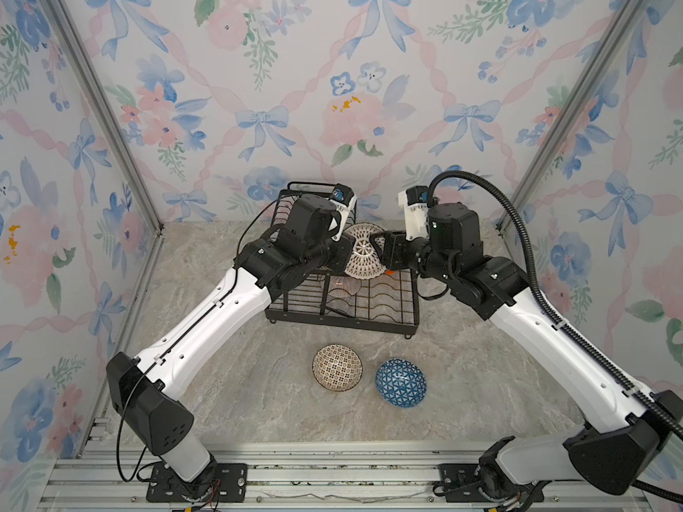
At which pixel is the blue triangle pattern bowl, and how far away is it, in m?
(400, 381), 0.883 m
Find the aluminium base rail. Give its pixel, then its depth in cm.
(255, 491), 74.4 cm
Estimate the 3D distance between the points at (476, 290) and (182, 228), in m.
0.996
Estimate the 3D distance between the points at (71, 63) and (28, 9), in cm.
12.3
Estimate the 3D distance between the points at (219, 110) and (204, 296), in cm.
51.5
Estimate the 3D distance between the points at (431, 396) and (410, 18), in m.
0.869
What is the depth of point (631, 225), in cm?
77.7
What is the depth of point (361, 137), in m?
1.025
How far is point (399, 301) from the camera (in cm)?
102.4
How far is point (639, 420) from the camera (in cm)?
39.9
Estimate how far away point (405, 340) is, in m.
0.961
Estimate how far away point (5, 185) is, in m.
0.627
